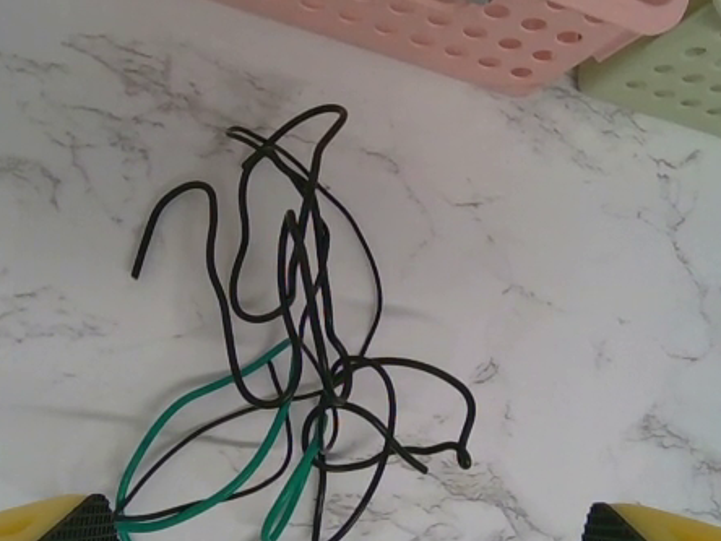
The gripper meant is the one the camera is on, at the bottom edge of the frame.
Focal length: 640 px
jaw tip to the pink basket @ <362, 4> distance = 194 millimeters
